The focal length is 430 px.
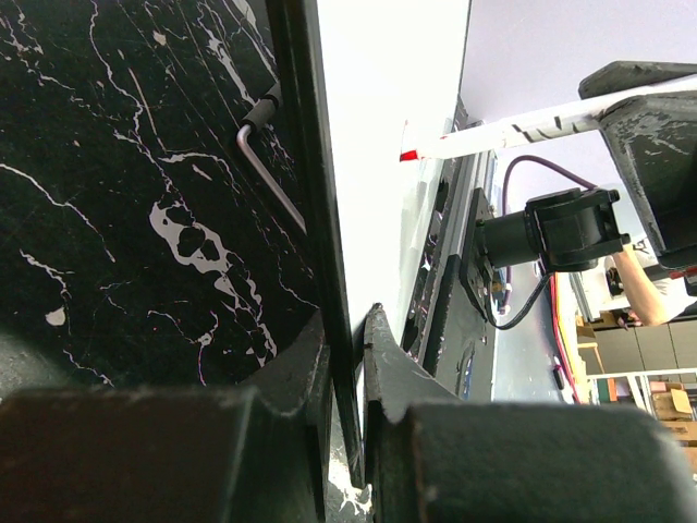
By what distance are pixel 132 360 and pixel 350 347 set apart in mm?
91

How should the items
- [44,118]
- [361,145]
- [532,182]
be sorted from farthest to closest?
[532,182]
[44,118]
[361,145]

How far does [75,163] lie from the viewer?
0.497ft

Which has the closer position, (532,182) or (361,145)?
(361,145)

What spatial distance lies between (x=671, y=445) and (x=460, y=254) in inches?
18.18

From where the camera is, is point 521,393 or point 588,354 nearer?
point 521,393

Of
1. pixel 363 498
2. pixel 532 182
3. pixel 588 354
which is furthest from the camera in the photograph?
pixel 588 354

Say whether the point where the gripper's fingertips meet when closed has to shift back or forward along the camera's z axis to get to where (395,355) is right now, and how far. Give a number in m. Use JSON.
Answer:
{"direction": "back", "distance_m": 0.048}

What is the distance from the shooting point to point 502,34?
25.36 inches

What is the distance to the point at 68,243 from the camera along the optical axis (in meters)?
0.14

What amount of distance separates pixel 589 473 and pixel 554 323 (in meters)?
0.87

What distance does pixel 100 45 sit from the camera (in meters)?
0.17

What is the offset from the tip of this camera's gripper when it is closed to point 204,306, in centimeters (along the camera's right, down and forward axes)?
(-6.1, -0.1, 3.5)

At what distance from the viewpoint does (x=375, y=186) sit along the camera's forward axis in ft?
0.40

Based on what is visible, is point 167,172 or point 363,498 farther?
point 363,498

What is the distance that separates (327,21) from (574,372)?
3.179 feet

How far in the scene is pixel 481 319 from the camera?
48.0cm

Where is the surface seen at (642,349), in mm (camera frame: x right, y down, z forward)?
(2593, 744, 3732)

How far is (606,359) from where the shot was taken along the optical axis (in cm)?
386.6

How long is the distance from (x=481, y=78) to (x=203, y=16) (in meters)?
0.58

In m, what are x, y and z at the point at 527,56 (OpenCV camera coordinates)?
(0.277, -0.326, 0.655)

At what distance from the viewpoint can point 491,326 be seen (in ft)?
1.65

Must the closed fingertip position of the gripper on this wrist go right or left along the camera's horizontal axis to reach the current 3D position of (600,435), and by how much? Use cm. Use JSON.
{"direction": "right", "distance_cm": 2.1}

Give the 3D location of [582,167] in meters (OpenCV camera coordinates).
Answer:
(0.426, -0.180, 0.773)

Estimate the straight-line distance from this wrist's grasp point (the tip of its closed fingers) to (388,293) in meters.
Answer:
0.03

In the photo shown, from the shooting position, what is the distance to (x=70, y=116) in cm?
15.3

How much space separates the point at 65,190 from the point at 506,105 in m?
0.72
